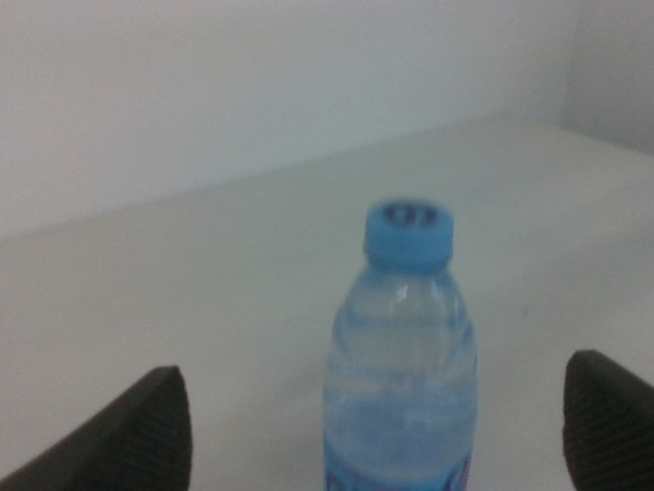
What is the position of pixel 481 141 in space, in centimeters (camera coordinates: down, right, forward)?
(-13.0, 19.2, 76.0)

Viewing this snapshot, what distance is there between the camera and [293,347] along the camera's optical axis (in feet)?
1.377

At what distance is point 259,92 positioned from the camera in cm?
65.2

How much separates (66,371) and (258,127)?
34.7cm

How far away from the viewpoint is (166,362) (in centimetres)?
41.1

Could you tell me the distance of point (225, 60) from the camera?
2.023 feet

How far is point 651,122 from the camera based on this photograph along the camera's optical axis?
0.828 meters

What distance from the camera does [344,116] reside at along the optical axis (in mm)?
725

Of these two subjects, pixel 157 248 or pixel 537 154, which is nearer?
pixel 157 248

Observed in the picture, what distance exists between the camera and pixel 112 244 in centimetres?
55.8

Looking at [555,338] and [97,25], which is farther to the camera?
[97,25]

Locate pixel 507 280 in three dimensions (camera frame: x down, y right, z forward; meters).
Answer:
(0.027, 0.142, 0.480)

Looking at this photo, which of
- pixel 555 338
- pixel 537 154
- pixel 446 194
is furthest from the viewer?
pixel 537 154

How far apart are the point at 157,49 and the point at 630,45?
0.624 m

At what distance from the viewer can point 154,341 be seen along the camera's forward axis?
43.2 centimetres

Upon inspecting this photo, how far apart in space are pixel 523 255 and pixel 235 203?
286mm

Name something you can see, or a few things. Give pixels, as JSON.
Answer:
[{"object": "water bottle", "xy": [399, 368]}]

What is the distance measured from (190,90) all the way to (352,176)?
190 mm
